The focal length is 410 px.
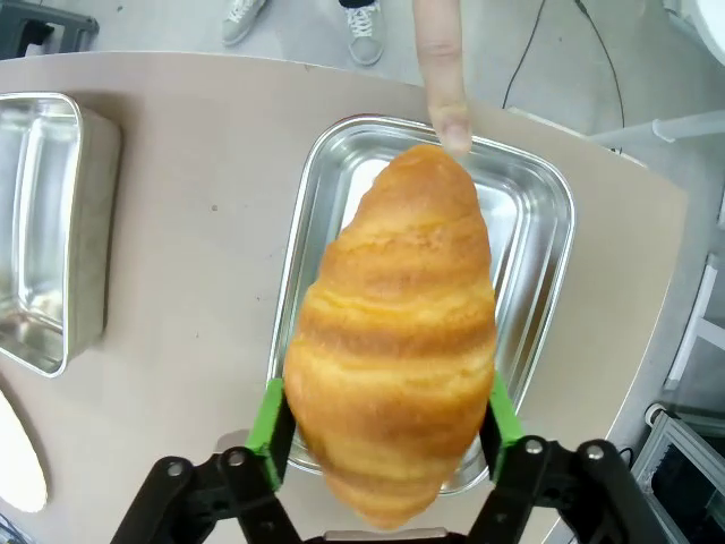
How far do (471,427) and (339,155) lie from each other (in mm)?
141

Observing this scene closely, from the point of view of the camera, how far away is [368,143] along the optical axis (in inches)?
7.74

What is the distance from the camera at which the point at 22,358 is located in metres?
0.21

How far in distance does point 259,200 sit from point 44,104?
16.9 cm

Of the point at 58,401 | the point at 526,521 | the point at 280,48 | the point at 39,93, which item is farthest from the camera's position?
the point at 280,48

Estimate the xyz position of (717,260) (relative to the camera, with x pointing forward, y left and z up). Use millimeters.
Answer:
(1004, -1192, 68)

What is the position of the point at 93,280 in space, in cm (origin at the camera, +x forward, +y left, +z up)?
(22.9, 17.7, 0.0)

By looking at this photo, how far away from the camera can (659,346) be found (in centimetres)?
110.6

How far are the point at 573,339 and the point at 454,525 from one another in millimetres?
158

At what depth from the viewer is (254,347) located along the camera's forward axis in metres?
0.25

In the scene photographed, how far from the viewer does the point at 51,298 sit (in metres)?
0.26

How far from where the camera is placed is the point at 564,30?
3.024 feet

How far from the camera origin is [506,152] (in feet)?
0.55

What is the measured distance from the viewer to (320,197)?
0.646 feet

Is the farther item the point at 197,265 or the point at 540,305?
the point at 197,265

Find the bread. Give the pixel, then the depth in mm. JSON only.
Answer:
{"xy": [391, 341], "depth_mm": 96}

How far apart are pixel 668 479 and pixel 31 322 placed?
1584 millimetres

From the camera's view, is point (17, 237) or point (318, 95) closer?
point (318, 95)
